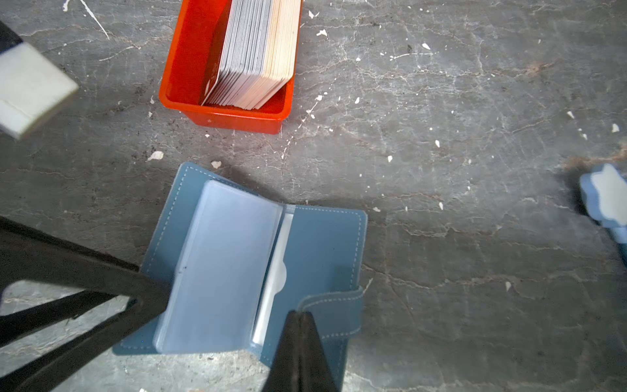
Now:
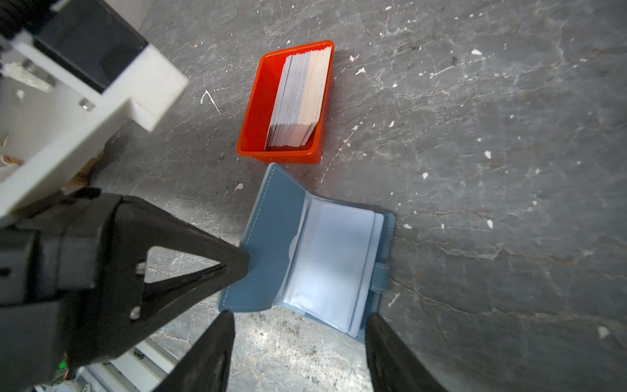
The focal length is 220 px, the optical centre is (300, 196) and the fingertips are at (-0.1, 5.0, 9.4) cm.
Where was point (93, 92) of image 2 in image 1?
out of view
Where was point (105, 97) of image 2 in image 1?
out of view
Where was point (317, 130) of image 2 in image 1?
[288, 89]
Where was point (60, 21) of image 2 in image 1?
out of view
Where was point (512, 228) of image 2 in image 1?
[455, 209]
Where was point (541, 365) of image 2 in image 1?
[476, 319]
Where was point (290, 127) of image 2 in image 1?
[249, 79]
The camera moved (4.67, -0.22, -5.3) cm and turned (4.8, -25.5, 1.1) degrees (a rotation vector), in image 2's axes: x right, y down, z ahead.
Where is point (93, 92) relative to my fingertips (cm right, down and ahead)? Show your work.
Match in image 1: out of view, so can't triangulate
Depth ≈ 8.9 cm
Right of the camera ≈ -8.4 cm
Down from the camera ≈ -4.0 cm
Offset = (right, down, depth) - fingertips = (-8.4, -4.0, 8.9) - (-0.1, 5.0, 9.4) = (-8.3, -9.0, -0.5) cm
Would the fingertips close on that exact spot? no
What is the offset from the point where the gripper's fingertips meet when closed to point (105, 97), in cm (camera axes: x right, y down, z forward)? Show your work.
Match in image 1: out of view, so can't triangulate
Depth ≈ 9.1 cm
Right of the camera ≈ -8.1 cm
Down from the camera ≈ -3.9 cm
Offset = (right, down, depth) - fingertips = (-8.1, -3.9, 9.1) - (-0.1, 5.0, 9.4) = (-8.0, -8.9, -0.3) cm
Would the fingertips close on that exact spot? no
